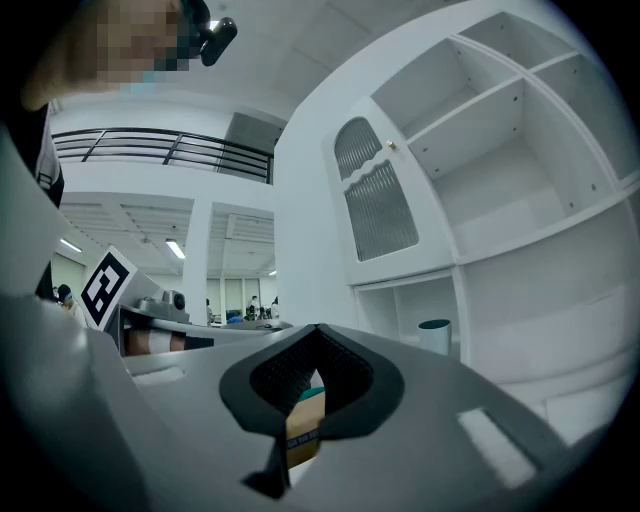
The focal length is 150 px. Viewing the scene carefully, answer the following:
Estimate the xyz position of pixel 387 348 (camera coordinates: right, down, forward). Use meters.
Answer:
(0.036, 0.050, 0.070)

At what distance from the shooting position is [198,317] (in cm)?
111.8

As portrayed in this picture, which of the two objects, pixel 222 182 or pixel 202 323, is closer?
pixel 202 323

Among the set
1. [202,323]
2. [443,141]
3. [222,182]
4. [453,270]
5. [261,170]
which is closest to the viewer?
[453,270]

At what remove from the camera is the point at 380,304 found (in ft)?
1.557

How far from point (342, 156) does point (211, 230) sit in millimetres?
2582

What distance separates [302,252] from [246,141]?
421.1cm

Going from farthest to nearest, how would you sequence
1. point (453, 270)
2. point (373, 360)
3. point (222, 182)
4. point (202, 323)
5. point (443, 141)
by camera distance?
point (222, 182) → point (202, 323) → point (443, 141) → point (453, 270) → point (373, 360)

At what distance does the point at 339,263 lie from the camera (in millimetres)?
810

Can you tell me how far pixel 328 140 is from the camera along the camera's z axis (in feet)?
1.814

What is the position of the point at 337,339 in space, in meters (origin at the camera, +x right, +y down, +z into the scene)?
(0.010, 0.051, 0.084)

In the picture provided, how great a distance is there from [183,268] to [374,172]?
5.392 feet

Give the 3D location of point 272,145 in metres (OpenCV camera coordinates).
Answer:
(-1.365, -3.133, 3.672)

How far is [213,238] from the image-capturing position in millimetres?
2485

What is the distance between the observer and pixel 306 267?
1104 millimetres

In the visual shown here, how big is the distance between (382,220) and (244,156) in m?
2.663

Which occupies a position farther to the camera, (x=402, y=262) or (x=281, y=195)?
(x=281, y=195)

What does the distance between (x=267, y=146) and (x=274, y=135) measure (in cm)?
39.3

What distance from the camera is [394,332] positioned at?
0.488 metres

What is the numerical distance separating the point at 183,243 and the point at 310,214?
10.677 feet

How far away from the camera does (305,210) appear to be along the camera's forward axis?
116.0 cm

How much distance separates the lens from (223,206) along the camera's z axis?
1.581 m
